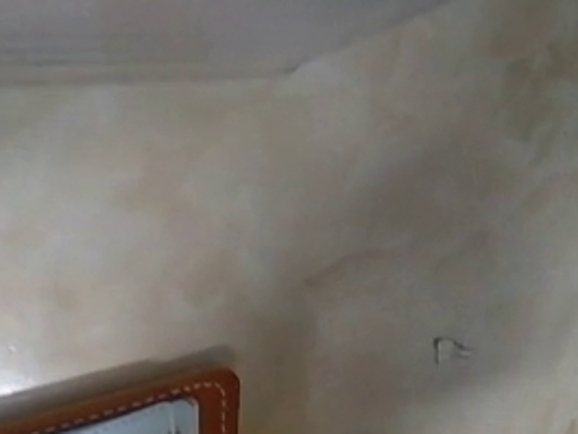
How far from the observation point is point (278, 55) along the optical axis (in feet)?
0.535

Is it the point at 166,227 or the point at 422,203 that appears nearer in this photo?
the point at 166,227

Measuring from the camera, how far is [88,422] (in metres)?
0.150

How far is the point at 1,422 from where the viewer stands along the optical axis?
0.144m

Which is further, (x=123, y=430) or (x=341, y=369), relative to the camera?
(x=341, y=369)

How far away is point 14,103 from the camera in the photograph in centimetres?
13.2

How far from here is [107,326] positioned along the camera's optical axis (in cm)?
15.5

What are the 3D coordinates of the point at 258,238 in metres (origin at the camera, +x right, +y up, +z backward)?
(-0.006, -0.004, -0.173)

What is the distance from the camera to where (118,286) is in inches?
6.07

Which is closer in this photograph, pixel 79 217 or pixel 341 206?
pixel 79 217

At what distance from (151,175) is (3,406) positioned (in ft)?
0.161

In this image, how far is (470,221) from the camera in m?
0.214

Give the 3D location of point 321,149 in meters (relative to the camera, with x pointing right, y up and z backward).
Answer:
(0.006, 0.013, -0.177)

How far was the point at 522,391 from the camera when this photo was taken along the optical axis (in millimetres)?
250

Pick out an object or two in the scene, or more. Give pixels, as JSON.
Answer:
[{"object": "clear rack", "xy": [94, 38]}]

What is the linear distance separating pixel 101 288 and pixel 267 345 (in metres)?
0.044

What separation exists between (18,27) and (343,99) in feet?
0.243
